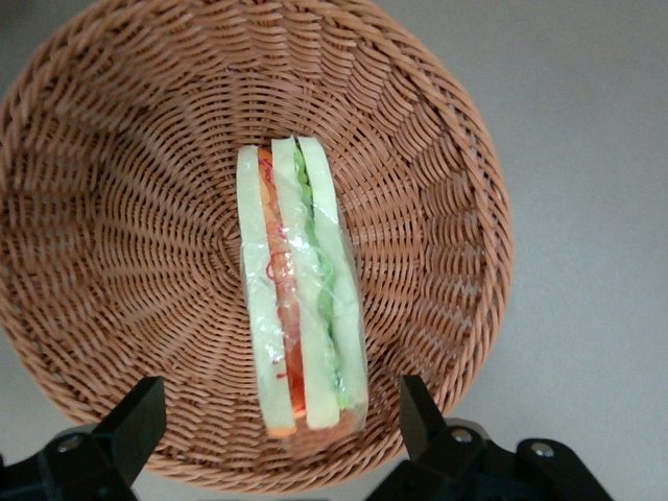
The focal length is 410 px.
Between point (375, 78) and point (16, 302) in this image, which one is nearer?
point (375, 78)

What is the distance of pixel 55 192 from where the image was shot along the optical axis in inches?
9.39

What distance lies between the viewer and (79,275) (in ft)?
0.86

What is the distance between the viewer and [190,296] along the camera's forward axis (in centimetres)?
26.9

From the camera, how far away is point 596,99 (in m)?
0.25

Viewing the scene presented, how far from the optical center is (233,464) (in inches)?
10.08

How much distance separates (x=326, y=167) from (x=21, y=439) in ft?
1.05

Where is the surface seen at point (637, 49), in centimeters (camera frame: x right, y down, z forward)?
(18.0, -12.4, 24.3)

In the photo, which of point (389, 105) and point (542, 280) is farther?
point (542, 280)

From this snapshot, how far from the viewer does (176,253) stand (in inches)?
10.33

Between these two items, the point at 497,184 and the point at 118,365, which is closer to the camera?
the point at 497,184

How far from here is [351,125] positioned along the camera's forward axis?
0.24m

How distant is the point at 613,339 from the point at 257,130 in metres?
0.28

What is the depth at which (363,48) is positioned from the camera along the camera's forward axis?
0.659 ft

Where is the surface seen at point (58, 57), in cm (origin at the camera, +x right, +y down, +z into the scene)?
(-13.8, -9.8, 19.9)

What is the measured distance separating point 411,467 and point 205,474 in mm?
209
